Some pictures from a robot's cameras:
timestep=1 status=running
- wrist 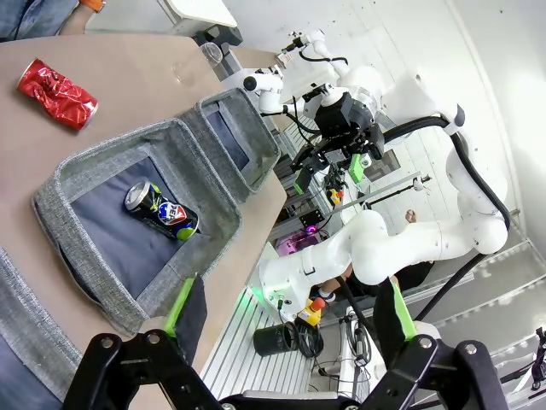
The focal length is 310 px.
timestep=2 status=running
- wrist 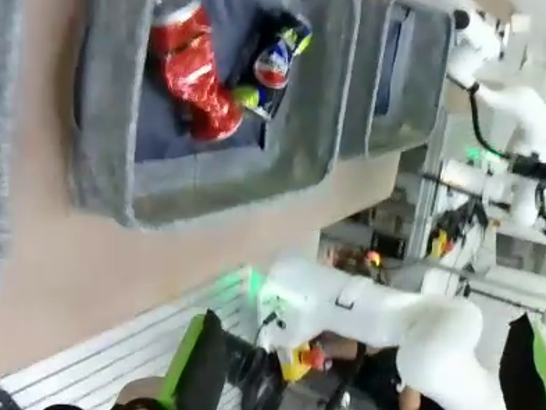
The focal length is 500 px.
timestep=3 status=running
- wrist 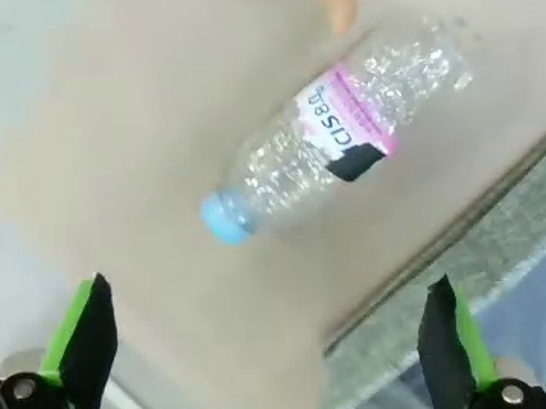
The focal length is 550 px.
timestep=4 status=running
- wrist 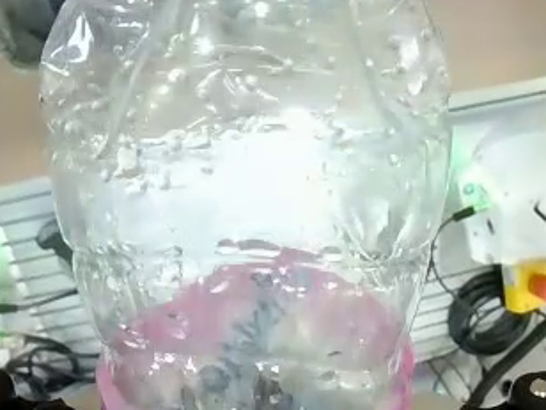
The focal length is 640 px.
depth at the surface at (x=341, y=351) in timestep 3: 0.33 m.
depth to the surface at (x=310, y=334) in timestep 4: 0.09 m.
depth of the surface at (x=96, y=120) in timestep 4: 0.08 m.
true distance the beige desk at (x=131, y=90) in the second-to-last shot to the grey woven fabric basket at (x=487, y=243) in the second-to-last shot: 0.23 m.
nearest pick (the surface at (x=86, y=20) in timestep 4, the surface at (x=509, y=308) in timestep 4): The surface at (x=86, y=20) in timestep 4.
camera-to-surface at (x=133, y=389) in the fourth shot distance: 0.09 m.
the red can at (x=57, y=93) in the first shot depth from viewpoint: 0.32 m.
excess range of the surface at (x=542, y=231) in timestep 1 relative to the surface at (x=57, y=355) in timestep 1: 2.45 m.
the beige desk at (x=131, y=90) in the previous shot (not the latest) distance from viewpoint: 0.34 m.
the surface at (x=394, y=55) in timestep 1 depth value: 3.03 m.
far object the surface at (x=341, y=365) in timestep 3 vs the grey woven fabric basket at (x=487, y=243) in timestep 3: The surface at (x=341, y=365) in timestep 3.
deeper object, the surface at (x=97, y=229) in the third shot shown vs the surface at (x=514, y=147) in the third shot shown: The surface at (x=97, y=229) in the third shot shown.
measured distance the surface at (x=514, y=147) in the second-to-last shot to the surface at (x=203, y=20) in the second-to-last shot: 0.20 m.
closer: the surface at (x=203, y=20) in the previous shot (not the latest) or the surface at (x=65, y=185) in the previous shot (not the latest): The surface at (x=203, y=20) in the previous shot (not the latest).
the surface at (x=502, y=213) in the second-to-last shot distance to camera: 0.28 m.
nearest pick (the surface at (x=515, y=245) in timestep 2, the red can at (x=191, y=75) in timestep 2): The red can at (x=191, y=75) in timestep 2.
